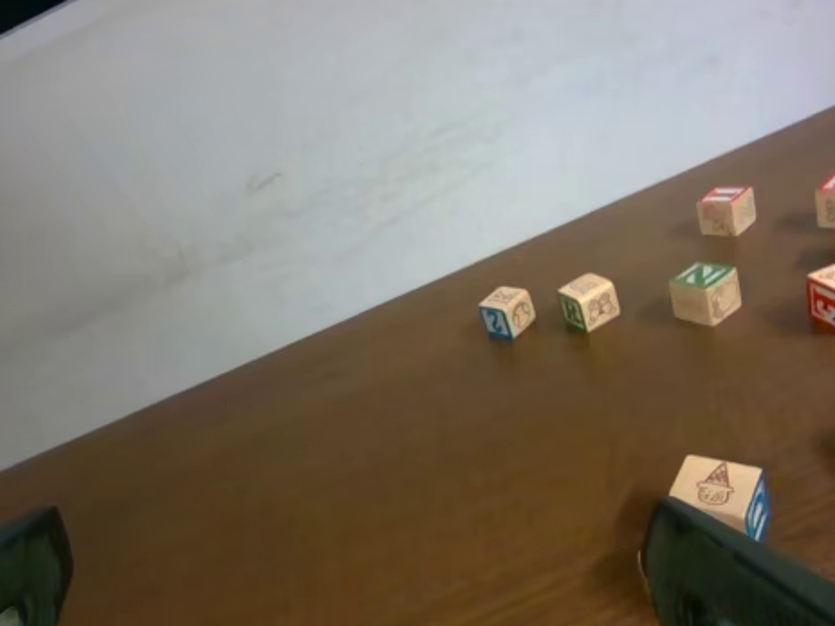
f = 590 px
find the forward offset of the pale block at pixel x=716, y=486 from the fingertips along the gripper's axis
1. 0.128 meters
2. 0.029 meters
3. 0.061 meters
1

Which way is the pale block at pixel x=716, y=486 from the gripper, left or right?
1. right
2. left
1

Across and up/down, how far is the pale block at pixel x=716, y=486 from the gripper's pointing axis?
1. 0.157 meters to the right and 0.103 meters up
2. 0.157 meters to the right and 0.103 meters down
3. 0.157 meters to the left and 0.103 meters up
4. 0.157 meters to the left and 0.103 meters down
2

